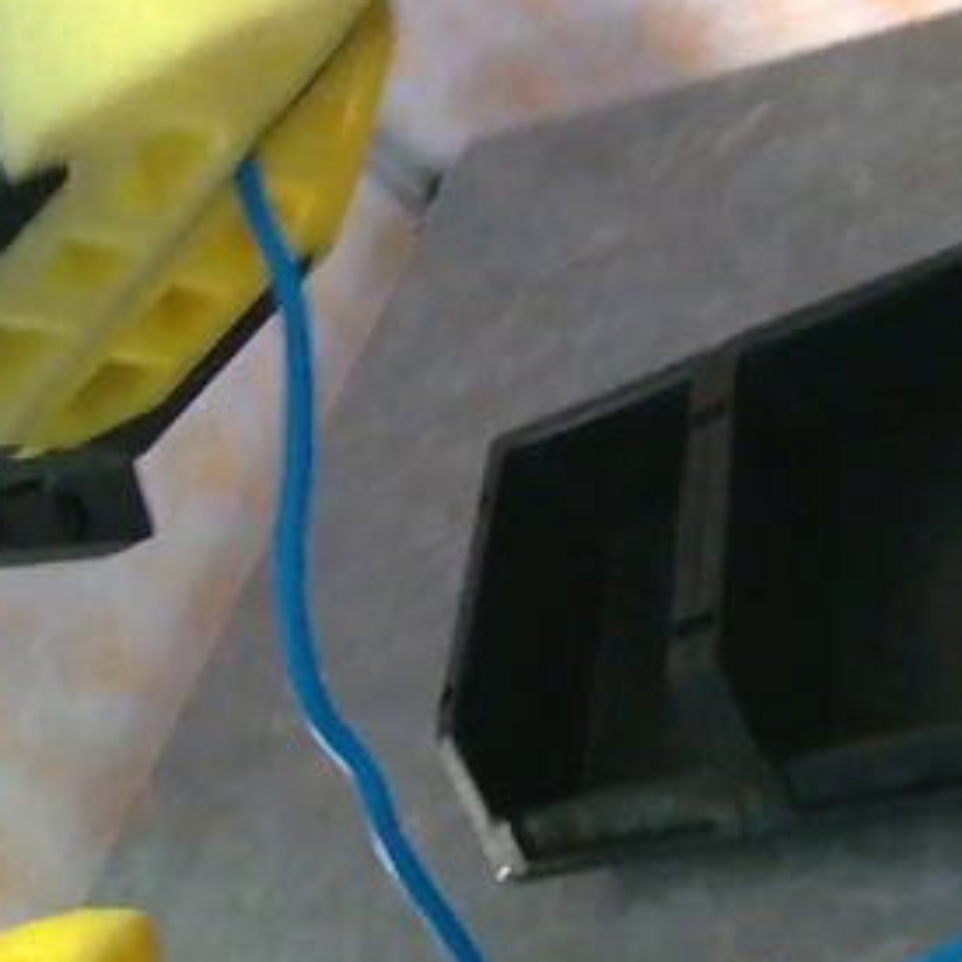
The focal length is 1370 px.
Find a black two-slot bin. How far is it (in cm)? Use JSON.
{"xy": [788, 582], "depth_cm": 50.0}
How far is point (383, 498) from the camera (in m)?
0.787
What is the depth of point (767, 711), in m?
0.461
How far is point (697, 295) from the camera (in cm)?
68.9
